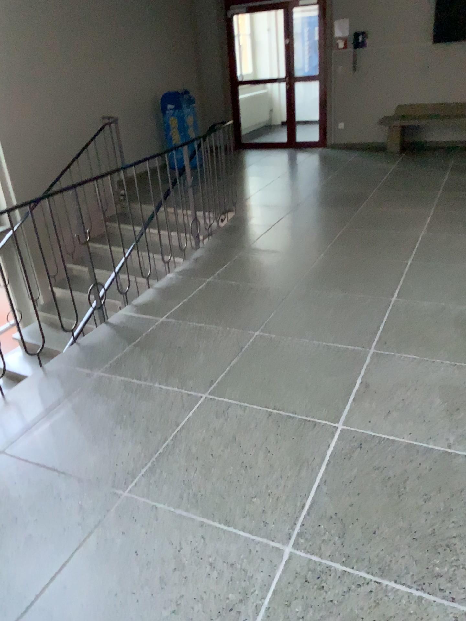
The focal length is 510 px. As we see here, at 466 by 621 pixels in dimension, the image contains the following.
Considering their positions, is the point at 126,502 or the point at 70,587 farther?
the point at 126,502

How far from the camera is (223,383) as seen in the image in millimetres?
2646

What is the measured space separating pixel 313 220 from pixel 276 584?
369 centimetres

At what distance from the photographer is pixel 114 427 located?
241cm

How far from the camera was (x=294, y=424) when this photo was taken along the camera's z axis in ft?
7.58

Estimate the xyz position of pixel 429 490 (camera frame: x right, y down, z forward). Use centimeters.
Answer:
(73, 69, 190)

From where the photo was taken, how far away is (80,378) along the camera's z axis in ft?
9.16

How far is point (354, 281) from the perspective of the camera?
363cm

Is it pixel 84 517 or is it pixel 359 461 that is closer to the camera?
pixel 84 517

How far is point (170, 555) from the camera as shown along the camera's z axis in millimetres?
1752

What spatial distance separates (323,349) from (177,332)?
0.91m

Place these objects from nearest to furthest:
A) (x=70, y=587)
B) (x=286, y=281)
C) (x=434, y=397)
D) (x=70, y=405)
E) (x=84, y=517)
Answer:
(x=70, y=587) → (x=84, y=517) → (x=434, y=397) → (x=70, y=405) → (x=286, y=281)

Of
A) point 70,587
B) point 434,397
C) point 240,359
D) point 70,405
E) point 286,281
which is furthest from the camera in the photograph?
point 286,281

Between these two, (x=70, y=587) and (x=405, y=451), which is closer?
(x=70, y=587)

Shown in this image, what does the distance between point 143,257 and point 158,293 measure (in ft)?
2.88

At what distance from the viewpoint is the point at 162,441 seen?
2.29 meters

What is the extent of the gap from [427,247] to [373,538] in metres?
2.86

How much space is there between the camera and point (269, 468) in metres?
2.08

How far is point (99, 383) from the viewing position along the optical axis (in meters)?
2.74

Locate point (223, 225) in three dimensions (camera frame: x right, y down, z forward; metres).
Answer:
(-0.08, -0.75, 4.90)

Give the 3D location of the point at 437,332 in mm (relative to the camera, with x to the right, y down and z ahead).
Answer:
(1162, 162, 2914)

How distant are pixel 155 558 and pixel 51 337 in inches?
65.0

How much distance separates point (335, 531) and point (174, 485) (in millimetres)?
642
